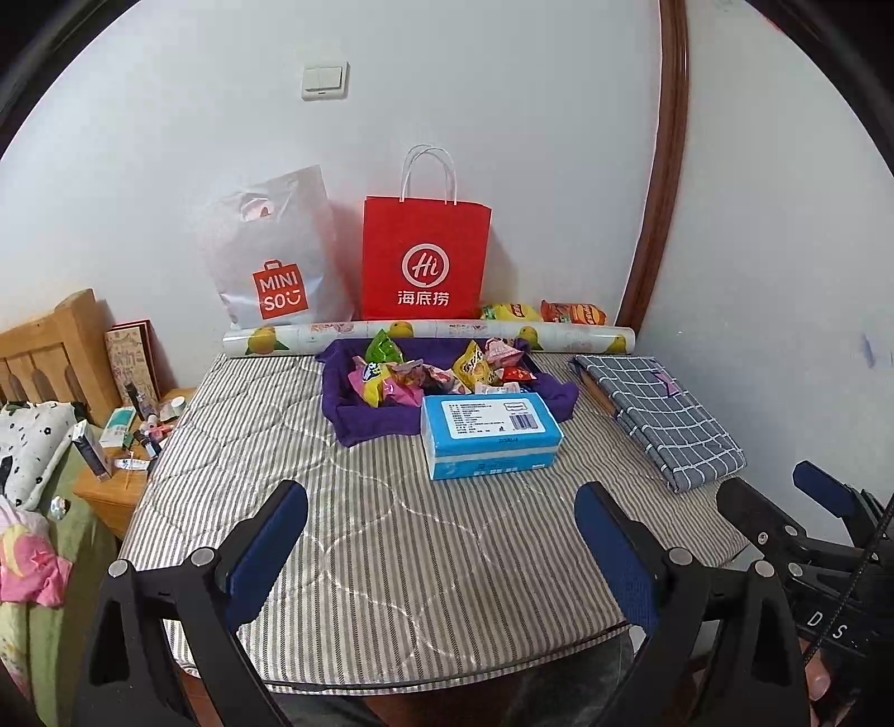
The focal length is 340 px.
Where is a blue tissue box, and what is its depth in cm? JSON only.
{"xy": [473, 435], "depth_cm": 36.7}
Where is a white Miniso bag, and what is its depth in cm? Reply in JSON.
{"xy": [265, 238], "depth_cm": 46.8}
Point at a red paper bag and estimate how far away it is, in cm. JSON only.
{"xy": [423, 248], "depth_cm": 57.3}
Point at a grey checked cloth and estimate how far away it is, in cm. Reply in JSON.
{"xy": [681, 438], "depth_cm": 45.3}
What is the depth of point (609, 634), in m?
0.243
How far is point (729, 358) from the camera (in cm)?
54.1
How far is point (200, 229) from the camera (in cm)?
44.3
